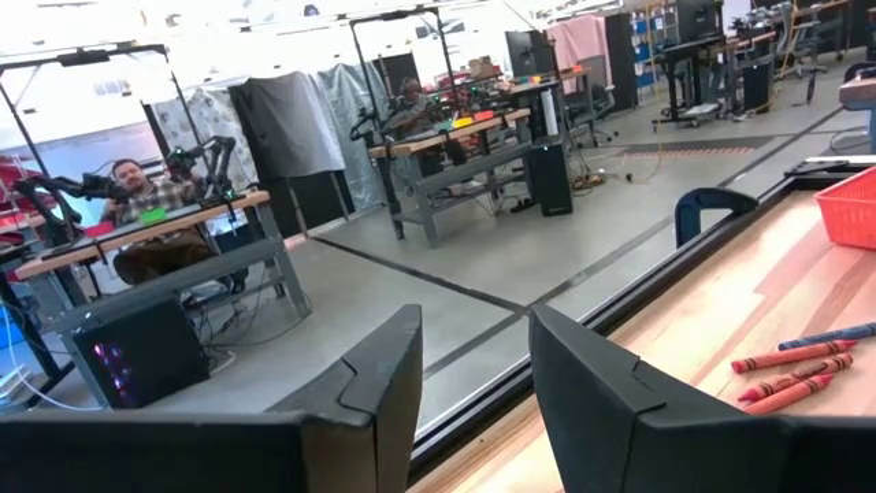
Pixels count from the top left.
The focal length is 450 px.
| the red-orange crayon seen at (776, 358) z distance from camera (cm) | 34 |
| the red-orange crayon seen at (776, 358) lateral position vs fingertips (cm) | right: 25 |
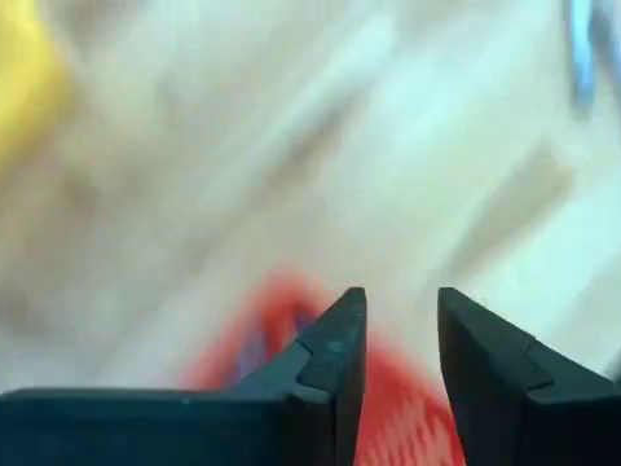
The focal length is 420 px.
| the yellow tray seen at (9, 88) z distance from camera (cm) | 17 |
| the yellow tray lateral position vs fingertips (cm) | left: 16 |
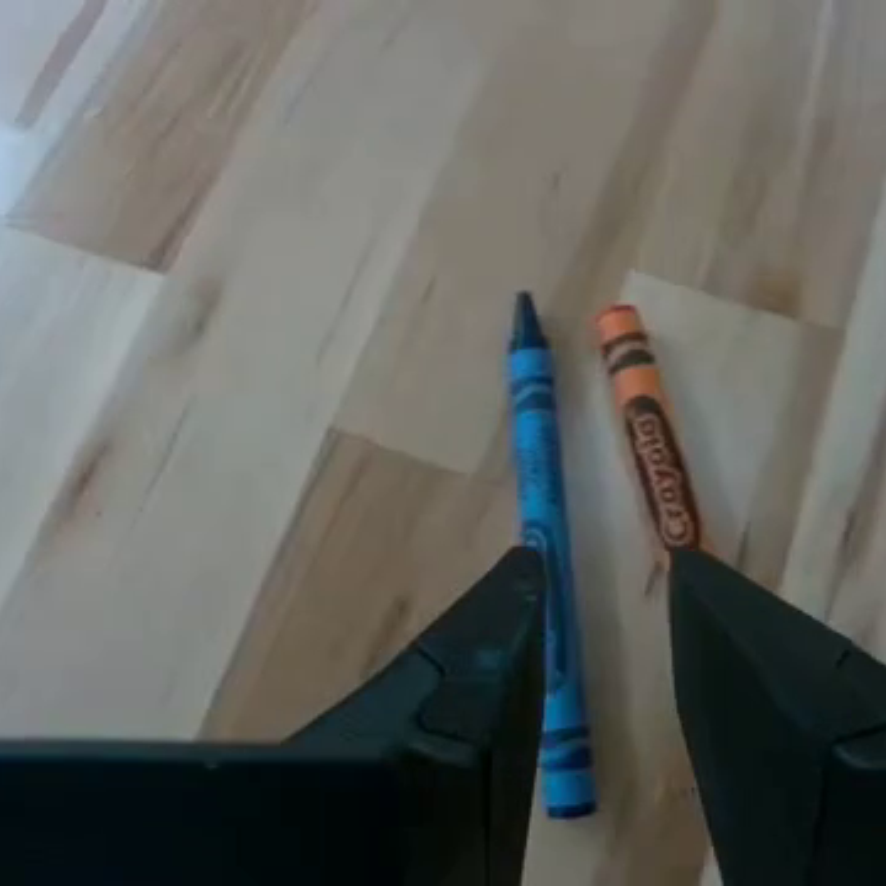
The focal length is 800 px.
| the orange crayon seen at (653, 446) z distance from camera (cm) | 14 |
| the orange crayon seen at (653, 446) lateral position vs fingertips (cm) | right: 1 |
